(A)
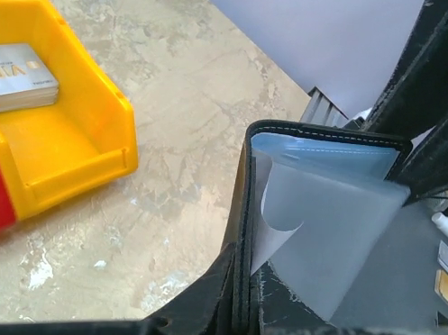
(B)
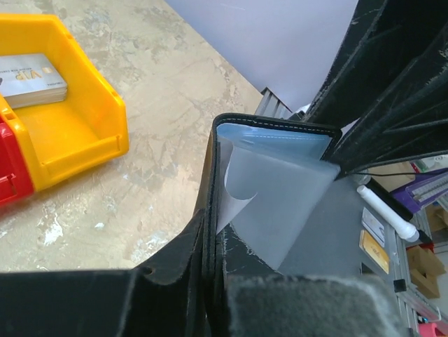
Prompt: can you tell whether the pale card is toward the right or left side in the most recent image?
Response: left

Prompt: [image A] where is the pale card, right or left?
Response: left

